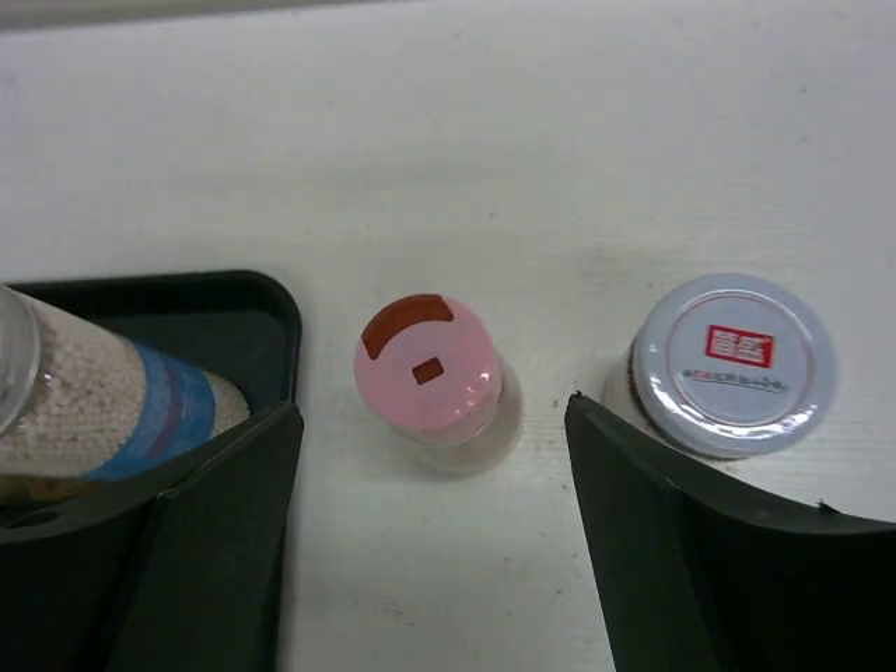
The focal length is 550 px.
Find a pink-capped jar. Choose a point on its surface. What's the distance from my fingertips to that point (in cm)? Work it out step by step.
Where the fingertips would meet: pixel (432, 412), depth ≈ 14.9 cm
Pink-capped jar: pixel (434, 377), depth ≈ 17.7 cm
Ahead = object depth - fingertip depth = 17.7 - 14.9 = 2.8 cm
Right of the fingertips ≈ 0.0 cm
Down from the fingertips ≈ -0.8 cm
Total distance = √(ahead² + right² + down²) = √(2.8² + 0.0² + (-0.8)²) = 2.9 cm
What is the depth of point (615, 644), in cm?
10.6
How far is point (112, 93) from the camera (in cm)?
37.8
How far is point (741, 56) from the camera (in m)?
0.318
